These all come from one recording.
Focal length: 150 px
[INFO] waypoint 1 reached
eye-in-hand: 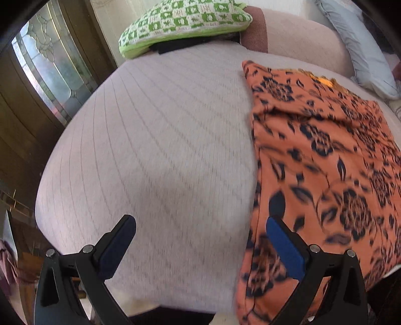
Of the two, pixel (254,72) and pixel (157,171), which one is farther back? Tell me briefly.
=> Pixel (254,72) sits farther back.
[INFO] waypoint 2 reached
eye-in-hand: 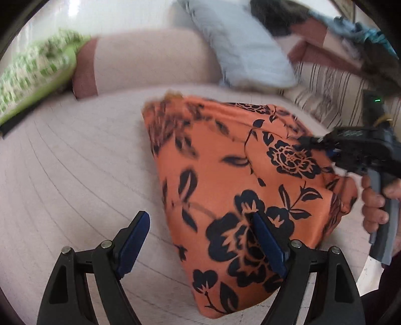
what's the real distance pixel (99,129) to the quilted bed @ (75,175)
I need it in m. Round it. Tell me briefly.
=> The distance is about 0.11 metres.
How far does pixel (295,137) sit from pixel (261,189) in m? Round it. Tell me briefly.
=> Straight line: 0.14 metres.
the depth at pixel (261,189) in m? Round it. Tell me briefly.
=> I'd estimate 0.13 metres.
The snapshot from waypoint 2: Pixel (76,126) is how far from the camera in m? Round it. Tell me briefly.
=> Maybe 0.24 metres.
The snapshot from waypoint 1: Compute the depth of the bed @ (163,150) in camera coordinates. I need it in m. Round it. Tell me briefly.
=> 0.20 metres, roughly.
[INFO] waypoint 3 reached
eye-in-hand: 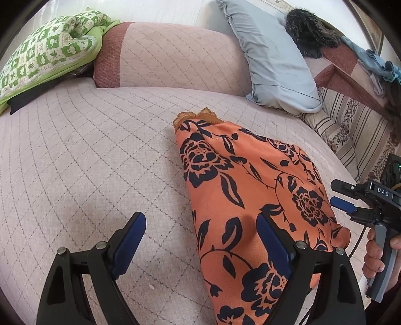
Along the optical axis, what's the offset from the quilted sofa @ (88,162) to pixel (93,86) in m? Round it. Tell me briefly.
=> That's about 0.15 metres.
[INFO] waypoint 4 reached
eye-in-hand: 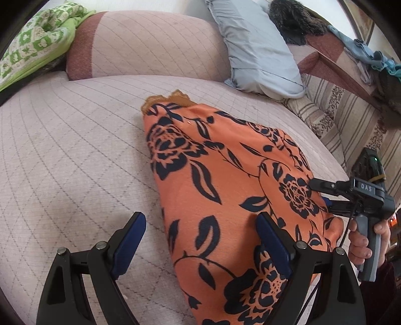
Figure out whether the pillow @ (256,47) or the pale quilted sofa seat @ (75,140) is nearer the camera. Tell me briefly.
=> The pale quilted sofa seat, it seems.
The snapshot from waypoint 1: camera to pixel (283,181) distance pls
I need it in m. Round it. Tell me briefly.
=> I'd say 0.14 metres.
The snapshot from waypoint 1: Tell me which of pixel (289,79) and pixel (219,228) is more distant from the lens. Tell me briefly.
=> It's pixel (289,79).
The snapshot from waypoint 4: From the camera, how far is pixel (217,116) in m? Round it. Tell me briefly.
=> I'd say 0.20 metres.
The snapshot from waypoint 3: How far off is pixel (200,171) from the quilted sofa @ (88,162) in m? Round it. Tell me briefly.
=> Looks like 0.16 metres.
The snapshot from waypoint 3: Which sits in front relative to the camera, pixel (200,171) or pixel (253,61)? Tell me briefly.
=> pixel (200,171)
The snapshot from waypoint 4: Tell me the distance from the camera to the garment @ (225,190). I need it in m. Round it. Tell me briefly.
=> Roughly 0.12 metres.
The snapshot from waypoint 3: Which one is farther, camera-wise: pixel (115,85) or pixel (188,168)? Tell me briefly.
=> Probably pixel (115,85).
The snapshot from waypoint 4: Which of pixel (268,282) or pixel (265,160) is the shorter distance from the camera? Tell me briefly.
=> Pixel (268,282) is nearer.
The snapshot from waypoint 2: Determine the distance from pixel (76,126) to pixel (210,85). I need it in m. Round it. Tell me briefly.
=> Somewhere around 0.42 metres.
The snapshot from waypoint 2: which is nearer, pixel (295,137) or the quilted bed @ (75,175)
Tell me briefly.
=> The closer one is the quilted bed @ (75,175).
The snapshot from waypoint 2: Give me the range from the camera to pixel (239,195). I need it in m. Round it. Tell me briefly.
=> Approximately 0.12 metres.
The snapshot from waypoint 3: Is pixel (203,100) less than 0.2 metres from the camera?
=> no
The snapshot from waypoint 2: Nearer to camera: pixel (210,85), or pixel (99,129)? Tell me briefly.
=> Pixel (99,129) is closest.
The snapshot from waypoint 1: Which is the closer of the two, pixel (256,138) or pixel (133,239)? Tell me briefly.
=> Pixel (133,239) is closer.
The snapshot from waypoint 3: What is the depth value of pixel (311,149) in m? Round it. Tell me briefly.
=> Roughly 0.37 metres.
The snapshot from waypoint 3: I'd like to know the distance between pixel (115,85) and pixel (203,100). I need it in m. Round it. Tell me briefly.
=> roughly 0.27 metres
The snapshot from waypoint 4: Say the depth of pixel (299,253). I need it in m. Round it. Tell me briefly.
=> 0.06 metres from the camera.
